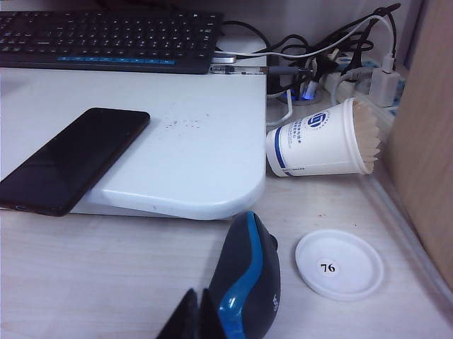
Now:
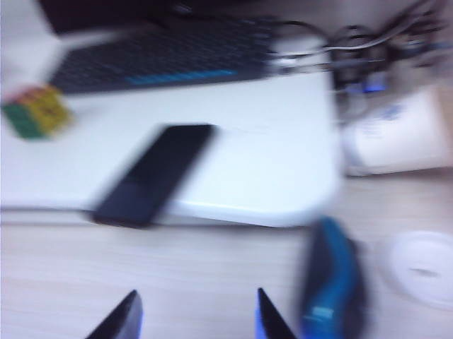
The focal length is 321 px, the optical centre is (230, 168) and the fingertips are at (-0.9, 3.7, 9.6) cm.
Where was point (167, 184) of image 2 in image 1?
[86, 170]
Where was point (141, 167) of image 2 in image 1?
[56, 149]
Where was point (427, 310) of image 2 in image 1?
[327, 301]
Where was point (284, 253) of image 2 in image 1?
[202, 245]
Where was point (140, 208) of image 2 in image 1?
[52, 194]
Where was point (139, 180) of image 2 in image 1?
[55, 164]
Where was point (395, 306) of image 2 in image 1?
[300, 297]
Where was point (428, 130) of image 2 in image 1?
[342, 138]
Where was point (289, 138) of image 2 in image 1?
[220, 134]
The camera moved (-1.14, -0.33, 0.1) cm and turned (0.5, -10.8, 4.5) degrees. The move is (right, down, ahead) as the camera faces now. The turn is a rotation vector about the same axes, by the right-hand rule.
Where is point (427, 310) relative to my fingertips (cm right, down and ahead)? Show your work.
In image 1: (327, 301)
Lens distortion: small
Without the rotation = (327, 301) rotated by (-0.5, 10.8, -4.5) degrees = (410, 304)
Shift in x = 410 - 427 = -17 px
Pixels from centre = 410 - 230 = 180 px
Depth = (focal length × move right - pixels from centre × move ahead) / shift = (321 × (-1.14) - 180 × 0.1) / (-17) = (-365.94 - 18) / (-17) = -383.94 / (-17) = 22.6 cm
Right of the camera = (x - centre x) × depth / focal length = (427 - 230) × 22.6 / 321 = 13.9 cm
Down from the camera = (y - centre y) × depth / focal length = (310 - 168) × 22.6 / 321 = 10.0 cm
From the fingertips = (right, down, depth) - fingertips = (13.9, 10.0, 22.6) - (-0.9, 3.7, 9.6) = (14.8, 6.3, 13.0) cm
Between the fingers? no
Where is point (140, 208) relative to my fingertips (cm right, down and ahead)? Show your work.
In image 1: (52, 194)
Lens distortion: small
Without the rotation = (52, 194) rotated by (-0.5, 10.8, -4.5) degrees = (127, 205)
Shift in x = 127 - 140 = -13 px
Pixels from centre = 127 - 230 = -103 px
Depth = (focal length × move right - pixels from centre × move ahead) / shift = (321 × (-1.14) - (-103) × 0.1) / (-13) = (-365.94 - (-10.3)) / (-13) = -355.64 / (-13) = 27.4 cm
Right of the camera = (x - centre x) × depth / focal length = (140 - 230) × 27.4 / 321 = -7.7 cm
Down from the camera = (y - centre y) × depth / focal length = (208 - 168) × 27.4 / 321 = 3.4 cm
From the fingertips = (right, down, depth) - fingertips = (-7.7, 3.4, 27.4) - (-0.9, 3.7, 9.6) = (-6.8, -0.3, 17.8) cm
Between the fingers? no
